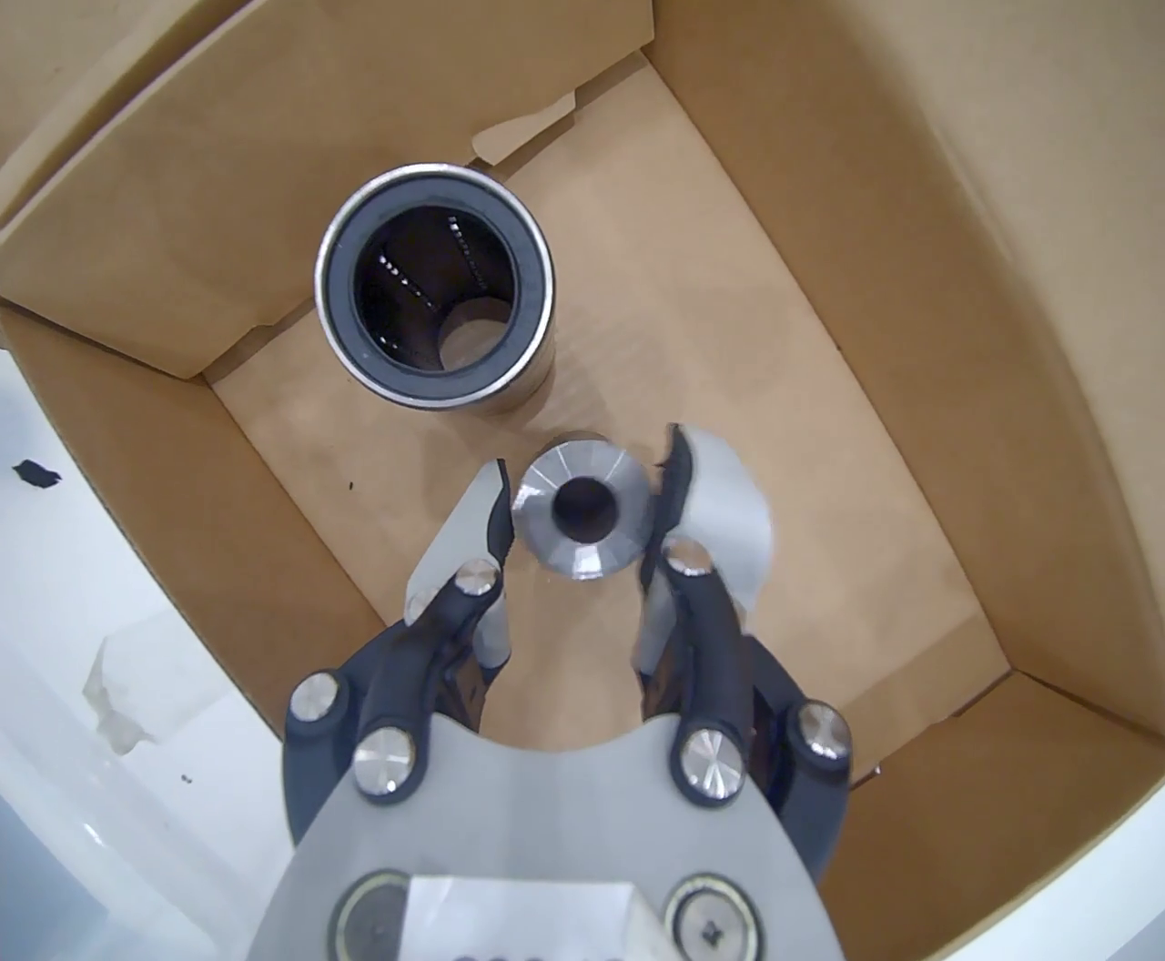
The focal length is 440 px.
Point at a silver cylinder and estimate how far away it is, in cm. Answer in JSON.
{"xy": [434, 271], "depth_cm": 11.8}
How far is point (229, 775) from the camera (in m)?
0.18
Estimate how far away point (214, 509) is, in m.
0.13
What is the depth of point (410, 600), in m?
0.09
